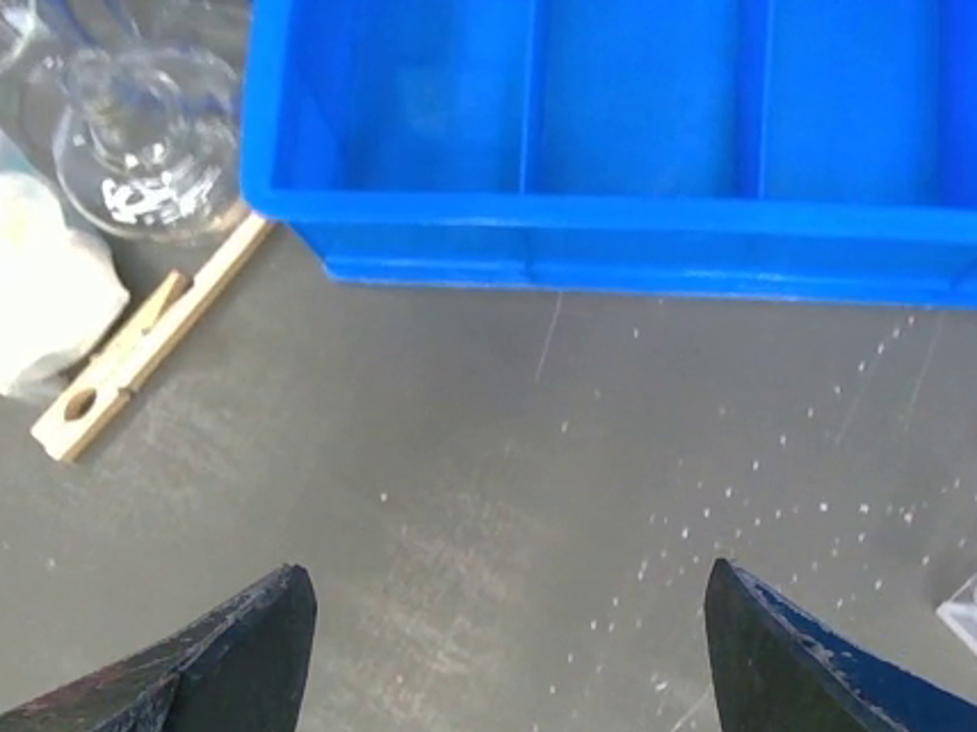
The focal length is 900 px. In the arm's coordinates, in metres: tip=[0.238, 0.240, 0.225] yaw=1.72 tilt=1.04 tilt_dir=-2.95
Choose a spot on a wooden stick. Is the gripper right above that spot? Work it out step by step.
Wooden stick: at (170, 313)
Going straight down, the gripper lands at: (549, 600)
Error right in the picture: about -0.154 m
Error up in the picture: about 0.115 m
Picture right, in the arm's axes = (cos(yaw), sin(yaw)) = (cos(1.72), sin(1.72)) = (-0.149, 0.989)
Picture up, in the arm's axes = (-sin(yaw), cos(yaw)) = (-0.989, -0.149)
Move = error right * picture right + error up * picture up = -0.154 * (-0.149, 0.989) + 0.115 * (-0.989, -0.149) = (-0.091, -0.169) m
Target = tip + move = (0.238, 0.240) + (-0.091, -0.169) = (0.147, 0.071) m
Distance to move = sqrt((-0.091)^2 + (-0.169)^2) = 0.192 m
Lined up (within 0.02 m)? 0.192 >= 0.02, so no
